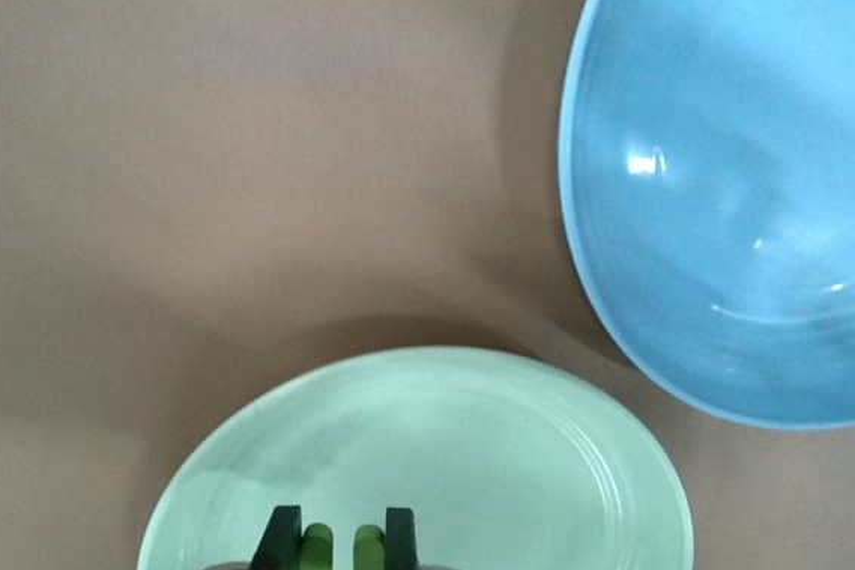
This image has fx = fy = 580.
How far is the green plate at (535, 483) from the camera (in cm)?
19.7
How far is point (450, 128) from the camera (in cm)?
17.6
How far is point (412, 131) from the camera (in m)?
0.176
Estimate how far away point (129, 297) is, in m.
0.186
